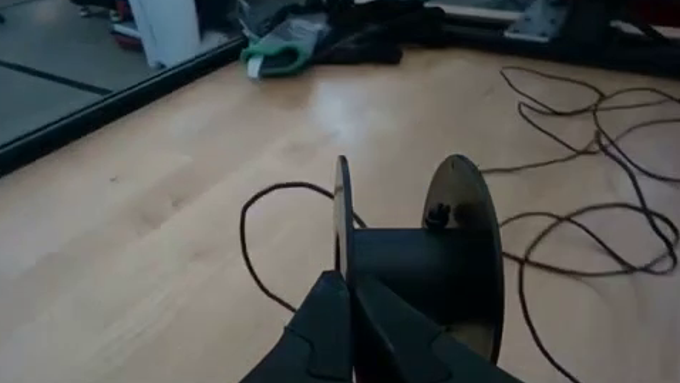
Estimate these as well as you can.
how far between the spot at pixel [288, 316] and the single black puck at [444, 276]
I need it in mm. The distance is about 148 mm.
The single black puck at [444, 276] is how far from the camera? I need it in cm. That's 12.5 cm.
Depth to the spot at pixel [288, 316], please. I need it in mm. Roughly 253 mm from the viewpoint.
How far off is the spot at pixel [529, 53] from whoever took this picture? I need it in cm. I'd say 55.6 cm.
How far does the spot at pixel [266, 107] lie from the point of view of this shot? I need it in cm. Depth: 47.1 cm.
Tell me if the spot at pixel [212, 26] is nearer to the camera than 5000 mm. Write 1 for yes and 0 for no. 1
